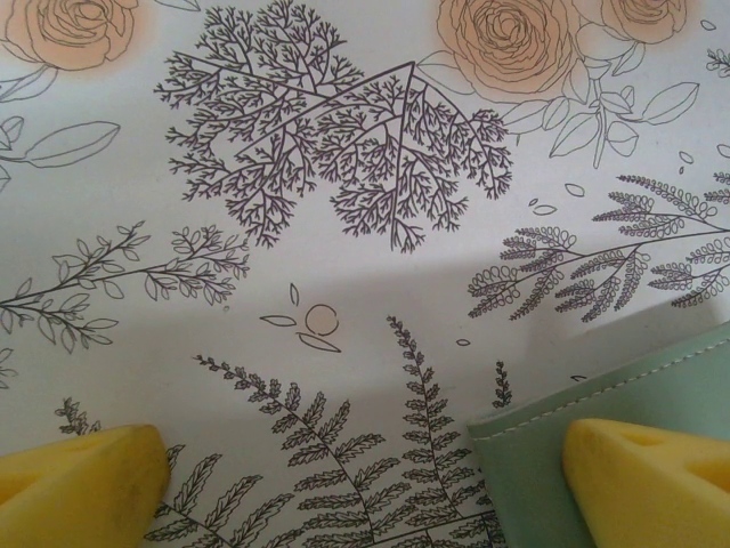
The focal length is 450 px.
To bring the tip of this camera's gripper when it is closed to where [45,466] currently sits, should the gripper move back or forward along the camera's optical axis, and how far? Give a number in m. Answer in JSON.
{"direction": "back", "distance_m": 0.025}

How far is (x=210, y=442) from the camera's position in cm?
9.5

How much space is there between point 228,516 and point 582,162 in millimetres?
119

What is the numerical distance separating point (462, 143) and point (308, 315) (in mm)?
57

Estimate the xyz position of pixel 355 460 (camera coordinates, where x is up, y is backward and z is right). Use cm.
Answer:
(-4.1, -9.9, -0.3)

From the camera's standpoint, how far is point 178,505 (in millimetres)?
93

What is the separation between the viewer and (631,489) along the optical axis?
75 mm

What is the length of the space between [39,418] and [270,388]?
4.8cm

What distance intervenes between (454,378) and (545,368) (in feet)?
0.076

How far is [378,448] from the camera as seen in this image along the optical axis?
10.0 cm

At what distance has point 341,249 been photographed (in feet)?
0.340

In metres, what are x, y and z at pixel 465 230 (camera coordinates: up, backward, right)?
(0.011, -0.108, 0.024)

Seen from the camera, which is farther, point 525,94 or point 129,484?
point 525,94

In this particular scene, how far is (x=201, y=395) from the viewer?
0.315 feet

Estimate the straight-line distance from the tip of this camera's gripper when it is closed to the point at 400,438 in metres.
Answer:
0.009

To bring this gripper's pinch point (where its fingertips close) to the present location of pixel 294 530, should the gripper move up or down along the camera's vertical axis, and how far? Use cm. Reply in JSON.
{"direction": "down", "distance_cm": 2.1}

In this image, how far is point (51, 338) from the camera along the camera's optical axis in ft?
0.306

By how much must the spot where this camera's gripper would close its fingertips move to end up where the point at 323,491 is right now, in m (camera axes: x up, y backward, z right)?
(-0.013, -0.004, -0.012)

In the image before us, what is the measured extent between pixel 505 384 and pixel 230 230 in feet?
0.241

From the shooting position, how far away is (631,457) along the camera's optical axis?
7.4cm

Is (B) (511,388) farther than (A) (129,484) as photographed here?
Yes

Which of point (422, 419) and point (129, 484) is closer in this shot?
point (129, 484)

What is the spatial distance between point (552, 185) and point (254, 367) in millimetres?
85

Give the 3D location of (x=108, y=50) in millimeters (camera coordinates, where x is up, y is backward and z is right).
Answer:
(52, -102, -60)

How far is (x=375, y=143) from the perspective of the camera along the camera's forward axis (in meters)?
0.108
